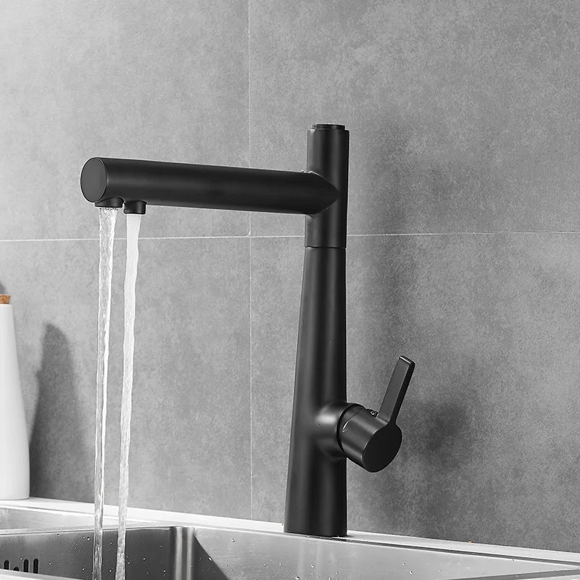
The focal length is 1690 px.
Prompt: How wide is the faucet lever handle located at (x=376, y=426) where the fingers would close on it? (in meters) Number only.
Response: 0.05

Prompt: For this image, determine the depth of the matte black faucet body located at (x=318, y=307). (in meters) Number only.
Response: 1.30

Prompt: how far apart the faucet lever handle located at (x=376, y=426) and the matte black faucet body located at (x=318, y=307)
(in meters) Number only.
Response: 0.11

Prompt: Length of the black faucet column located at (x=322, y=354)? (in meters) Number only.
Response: 0.31

